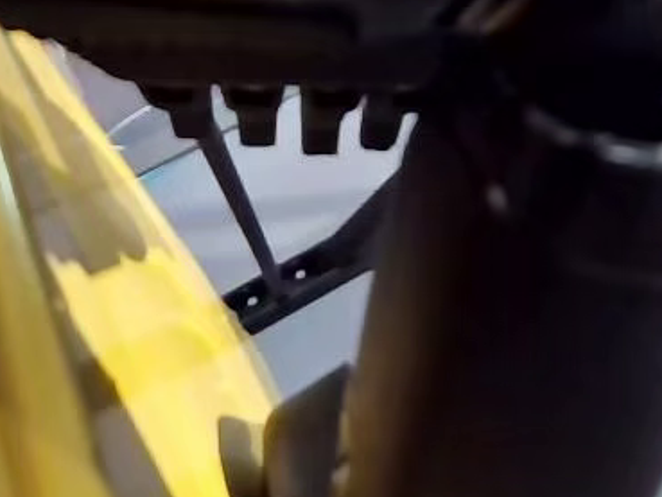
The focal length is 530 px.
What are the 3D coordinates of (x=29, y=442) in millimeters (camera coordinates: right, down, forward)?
(-35, 23, 60)

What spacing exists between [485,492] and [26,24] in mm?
65

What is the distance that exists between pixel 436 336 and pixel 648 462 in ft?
0.072

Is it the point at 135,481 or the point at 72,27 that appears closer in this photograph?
the point at 72,27

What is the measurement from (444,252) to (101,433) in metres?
0.057

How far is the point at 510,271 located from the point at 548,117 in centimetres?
1.3

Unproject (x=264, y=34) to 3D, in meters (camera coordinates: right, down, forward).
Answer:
(-0.006, -0.020, 0.050)

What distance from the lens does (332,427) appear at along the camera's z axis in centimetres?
11.0

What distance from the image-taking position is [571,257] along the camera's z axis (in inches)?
1.78

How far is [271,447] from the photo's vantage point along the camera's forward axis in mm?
126

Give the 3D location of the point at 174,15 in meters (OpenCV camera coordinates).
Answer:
(-0.014, -0.021, 0.047)

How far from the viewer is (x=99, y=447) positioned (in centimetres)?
7.3

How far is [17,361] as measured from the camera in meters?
0.064

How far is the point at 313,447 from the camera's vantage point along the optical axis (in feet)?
0.371

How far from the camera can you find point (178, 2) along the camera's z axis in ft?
0.151

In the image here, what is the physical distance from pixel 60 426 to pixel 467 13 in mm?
65

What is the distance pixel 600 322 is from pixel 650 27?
0.026 meters

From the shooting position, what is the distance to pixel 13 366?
63mm

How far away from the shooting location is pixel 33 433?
0.061 m

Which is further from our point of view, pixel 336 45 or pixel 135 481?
pixel 135 481
